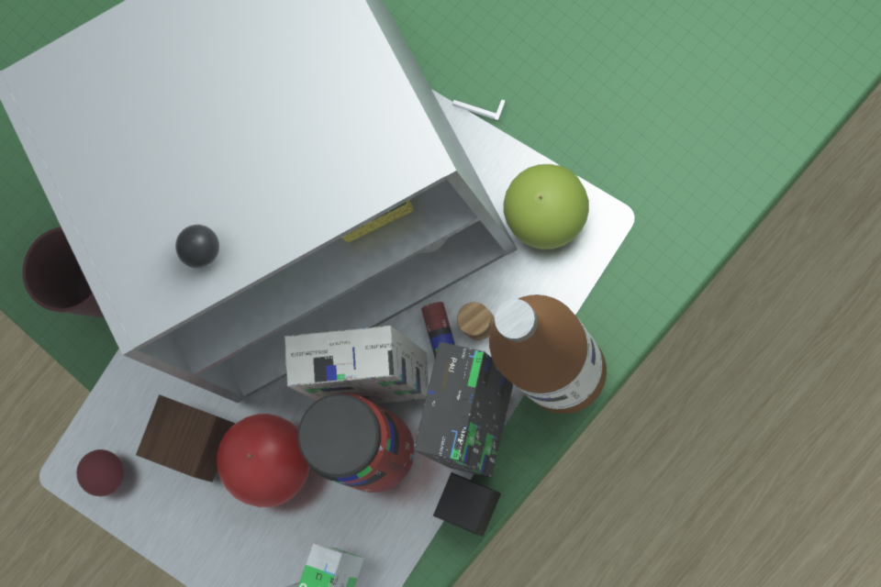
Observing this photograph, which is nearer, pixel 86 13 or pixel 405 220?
pixel 405 220

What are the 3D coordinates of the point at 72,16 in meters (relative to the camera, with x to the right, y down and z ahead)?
(-0.354, -0.267, 1.978)

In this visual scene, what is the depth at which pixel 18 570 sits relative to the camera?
2.884 m

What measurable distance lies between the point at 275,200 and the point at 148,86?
14.1cm

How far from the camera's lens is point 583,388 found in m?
1.734

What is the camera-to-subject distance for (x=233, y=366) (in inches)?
73.88

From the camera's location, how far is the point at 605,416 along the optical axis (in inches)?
109.06

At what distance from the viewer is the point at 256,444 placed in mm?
1792

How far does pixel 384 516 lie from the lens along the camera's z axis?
183.7 cm

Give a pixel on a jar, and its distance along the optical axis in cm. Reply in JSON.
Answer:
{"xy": [355, 443], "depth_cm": 170.3}

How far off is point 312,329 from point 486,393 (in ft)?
0.723

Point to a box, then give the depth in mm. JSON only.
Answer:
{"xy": [463, 411], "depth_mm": 1668}

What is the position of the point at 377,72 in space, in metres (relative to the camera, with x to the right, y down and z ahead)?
(-0.048, -0.169, 1.574)

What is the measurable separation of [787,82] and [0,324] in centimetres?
147.6

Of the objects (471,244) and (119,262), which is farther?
(471,244)

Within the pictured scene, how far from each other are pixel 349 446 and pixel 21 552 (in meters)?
1.312

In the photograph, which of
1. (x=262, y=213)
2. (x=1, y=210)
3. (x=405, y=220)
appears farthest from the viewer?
(x=1, y=210)

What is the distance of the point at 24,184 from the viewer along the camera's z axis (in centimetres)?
195.7

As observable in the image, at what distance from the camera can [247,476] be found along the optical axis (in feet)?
5.873
